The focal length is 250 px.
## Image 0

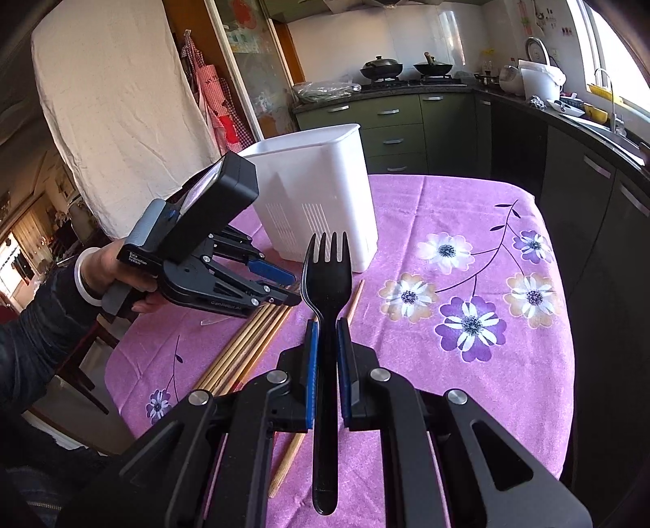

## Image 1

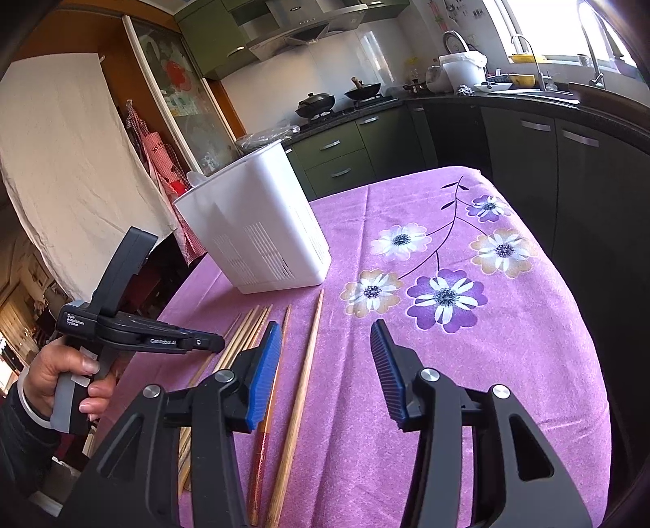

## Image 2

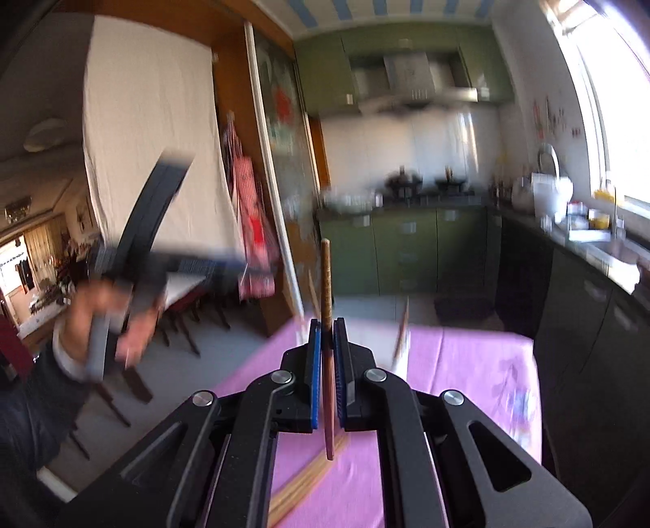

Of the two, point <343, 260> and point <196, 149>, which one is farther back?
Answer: point <343, 260>
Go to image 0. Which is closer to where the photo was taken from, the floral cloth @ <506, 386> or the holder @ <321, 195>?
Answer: floral cloth
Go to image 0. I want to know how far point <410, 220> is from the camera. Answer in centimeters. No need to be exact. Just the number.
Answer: 34
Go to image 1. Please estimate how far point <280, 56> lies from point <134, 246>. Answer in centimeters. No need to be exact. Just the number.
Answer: 231
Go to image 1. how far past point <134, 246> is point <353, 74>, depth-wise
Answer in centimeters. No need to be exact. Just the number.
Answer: 152
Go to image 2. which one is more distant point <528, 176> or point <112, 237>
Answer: point <528, 176>
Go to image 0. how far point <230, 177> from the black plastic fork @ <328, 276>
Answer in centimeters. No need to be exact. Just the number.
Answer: 9
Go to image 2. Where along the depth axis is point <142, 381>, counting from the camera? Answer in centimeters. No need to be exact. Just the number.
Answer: 124
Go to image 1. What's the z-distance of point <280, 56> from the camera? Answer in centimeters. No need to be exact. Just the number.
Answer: 158
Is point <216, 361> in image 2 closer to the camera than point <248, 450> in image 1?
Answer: Nope
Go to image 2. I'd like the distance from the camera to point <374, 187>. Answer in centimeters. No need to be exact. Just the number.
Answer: 212
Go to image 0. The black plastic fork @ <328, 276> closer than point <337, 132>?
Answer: Yep
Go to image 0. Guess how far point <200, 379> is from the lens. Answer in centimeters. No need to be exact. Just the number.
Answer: 23
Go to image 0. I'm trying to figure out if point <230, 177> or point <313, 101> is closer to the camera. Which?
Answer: point <230, 177>
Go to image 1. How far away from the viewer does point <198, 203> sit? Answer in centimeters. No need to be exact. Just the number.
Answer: 24
